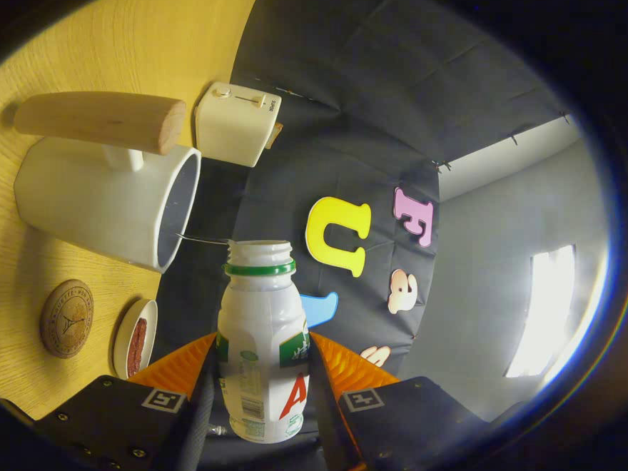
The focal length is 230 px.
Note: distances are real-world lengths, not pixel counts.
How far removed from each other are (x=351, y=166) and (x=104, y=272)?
2.822ft

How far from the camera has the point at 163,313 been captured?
0.584 meters

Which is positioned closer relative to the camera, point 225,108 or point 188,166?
point 188,166

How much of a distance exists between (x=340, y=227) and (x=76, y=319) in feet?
2.603

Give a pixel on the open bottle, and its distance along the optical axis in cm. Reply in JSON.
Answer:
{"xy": [261, 342], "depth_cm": 9.9}

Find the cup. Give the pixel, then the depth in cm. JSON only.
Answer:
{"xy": [108, 200], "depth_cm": 5.8}

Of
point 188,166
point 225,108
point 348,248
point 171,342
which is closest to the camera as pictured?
point 188,166

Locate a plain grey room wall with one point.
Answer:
(483, 277)

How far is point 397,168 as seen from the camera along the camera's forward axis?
95.2cm

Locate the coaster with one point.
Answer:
(66, 317)

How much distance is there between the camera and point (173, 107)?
0.040m

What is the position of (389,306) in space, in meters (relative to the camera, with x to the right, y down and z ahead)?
(0.324, 0.326, 0.897)

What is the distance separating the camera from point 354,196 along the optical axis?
2.826ft

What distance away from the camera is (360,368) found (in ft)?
0.316

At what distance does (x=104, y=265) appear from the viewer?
0.526ft

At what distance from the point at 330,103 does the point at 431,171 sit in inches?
25.25

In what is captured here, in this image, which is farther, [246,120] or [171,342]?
[171,342]

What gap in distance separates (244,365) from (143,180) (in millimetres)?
108

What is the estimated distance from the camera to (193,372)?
8.0 cm

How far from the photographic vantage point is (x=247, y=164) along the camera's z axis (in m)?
0.498

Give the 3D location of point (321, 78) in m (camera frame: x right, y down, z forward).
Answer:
(0.062, -0.600, 0.613)
